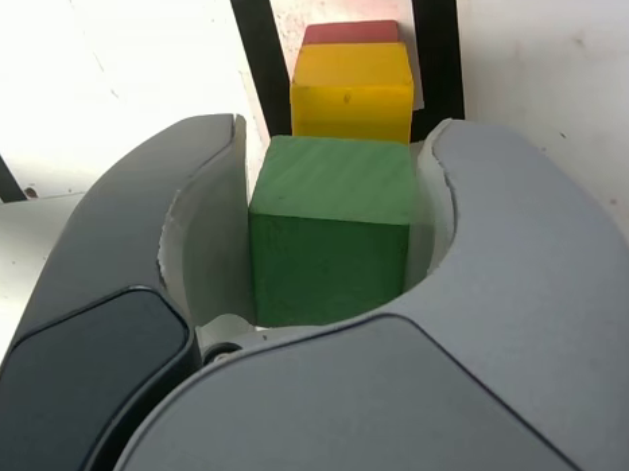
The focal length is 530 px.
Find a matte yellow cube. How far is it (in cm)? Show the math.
Pixel: (352, 90)
Edge pixels: (291, 93), (412, 93)
Span in pixels = 412 − 291 = 121 px
Actual span ≈ 3.9 cm
Depth = focal length × actual span / span in pixels = 530 × 3.9 / 121 = 17.1 cm
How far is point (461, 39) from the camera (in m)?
0.235
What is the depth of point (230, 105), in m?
0.276
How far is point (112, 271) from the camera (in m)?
0.078
